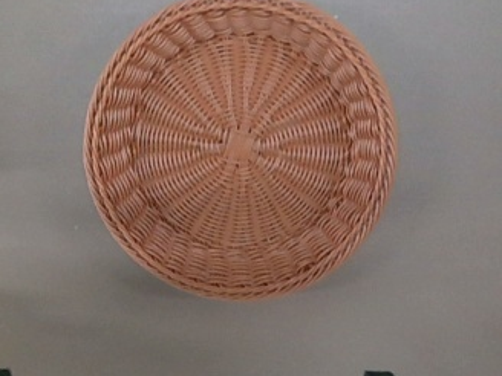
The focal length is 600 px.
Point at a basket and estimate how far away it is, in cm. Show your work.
Location: (241, 139)
Opposite edges: (84, 144), (395, 144)
Apparent span = 395 - 84 = 311 px
Physical span ≈ 29.0 cm
Distance = focal length * physical span / apparent span = 600 * 29.0 / 311 = 55.9 cm
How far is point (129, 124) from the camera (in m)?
0.59
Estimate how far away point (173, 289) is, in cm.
64.2
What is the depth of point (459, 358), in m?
0.65
